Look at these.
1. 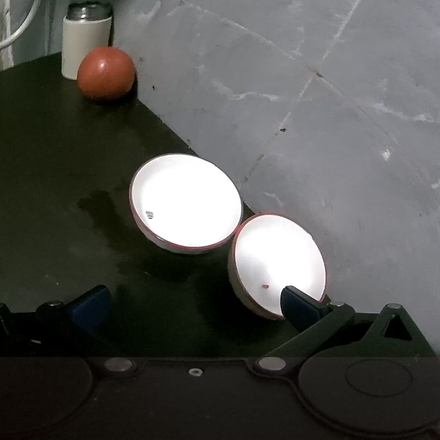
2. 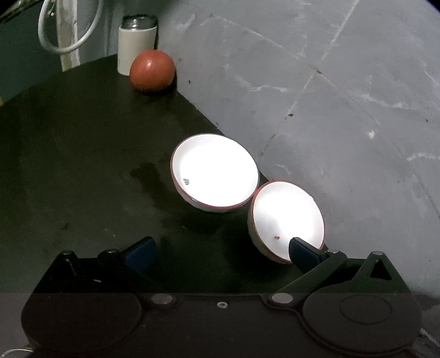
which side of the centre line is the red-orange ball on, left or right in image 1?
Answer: left
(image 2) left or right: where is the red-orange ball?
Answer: left
